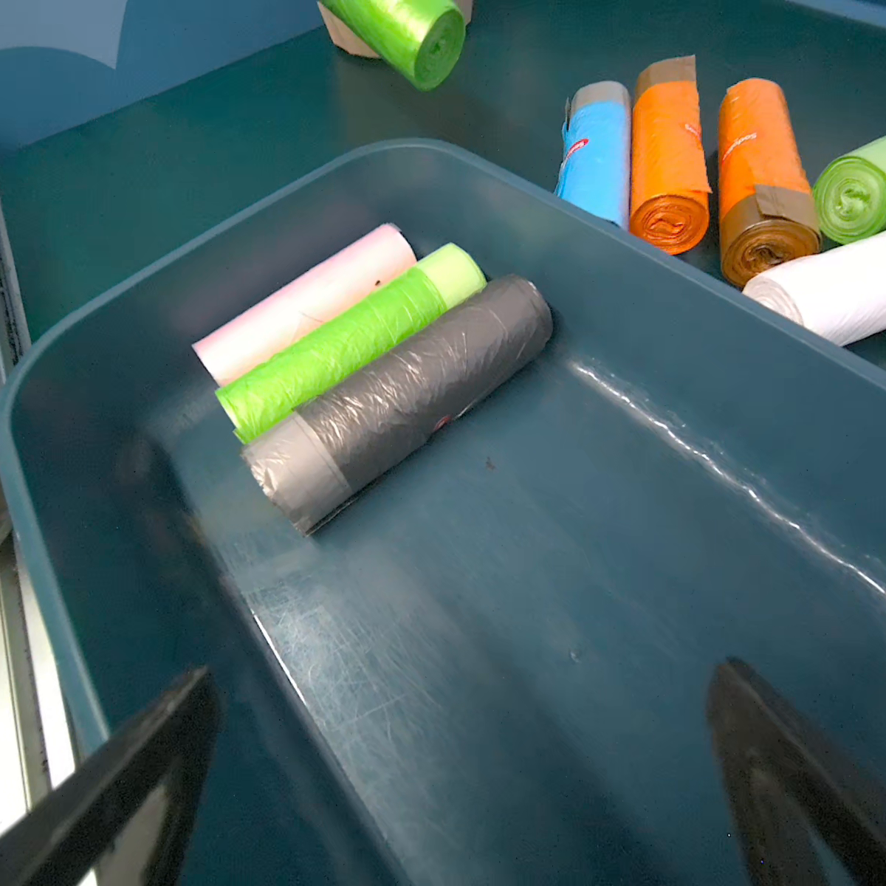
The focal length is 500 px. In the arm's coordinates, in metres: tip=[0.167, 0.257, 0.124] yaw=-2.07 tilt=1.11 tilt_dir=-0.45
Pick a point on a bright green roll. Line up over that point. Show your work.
Bright green roll: pixel (414, 32)
Where the gripper would land: (481, 763)
Offset right in the picture ≈ -0.022 m
Offset up in the picture ≈ 0.310 m
Picture right, in the arm's axes = (cos(yaw), sin(yaw)) = (cos(-2.07), sin(-2.07)) = (-0.479, -0.878)
Picture up, in the arm's axes = (-sin(yaw), cos(yaw)) = (0.878, -0.479)
Move = offset right * picture right + offset up * picture up = -0.022 * (-0.479, -0.878) + 0.310 * (0.878, -0.479) = (0.283, -0.129) m
Target = tip + move = (0.167, 0.257) + (0.283, -0.129) = (0.450, 0.128) m
Length of the move = sqrt(0.283^2 + (-0.129)^2) = 0.311 m
Lined up to begin with (within 0.02 m)? 0.311 >= 0.02, so no
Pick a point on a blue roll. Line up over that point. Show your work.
Blue roll: pixel (591, 186)
Where the gripper would land: (481, 763)
Offset right in the picture ≈ 0.079 m
Offset up in the picture ≈ 0.275 m
Picture right, in the arm's axes = (cos(yaw), sin(yaw)) = (cos(-2.07), sin(-2.07)) = (-0.479, -0.878)
Picture up, in the arm's axes = (-sin(yaw), cos(yaw)) = (0.878, -0.479)
Move = offset right * picture right + offset up * picture up = 0.079 * (-0.479, -0.878) + 0.275 * (0.878, -0.479) = (0.204, -0.201) m
Target = tip + move = (0.167, 0.257) + (0.204, -0.201) = (0.371, 0.056) m
Length of the move = sqrt(0.204^2 + (-0.201)^2) = 0.286 m
Lined up to begin with (within 0.02 m)? 0.286 >= 0.02, so no
